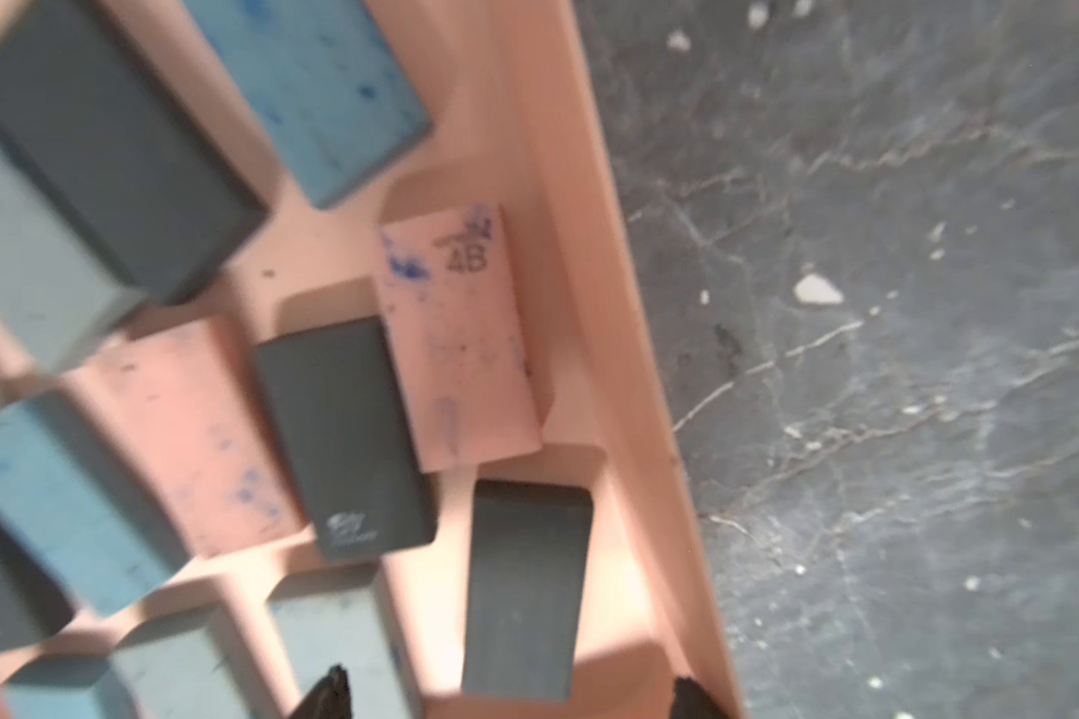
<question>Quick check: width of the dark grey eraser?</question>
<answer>2.6 cm.</answer>
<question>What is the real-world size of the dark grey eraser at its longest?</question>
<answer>5.0 cm.</answer>
